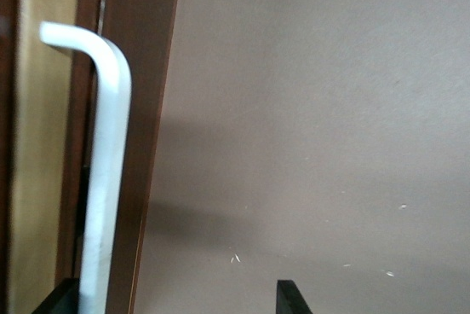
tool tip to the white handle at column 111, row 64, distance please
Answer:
114 mm
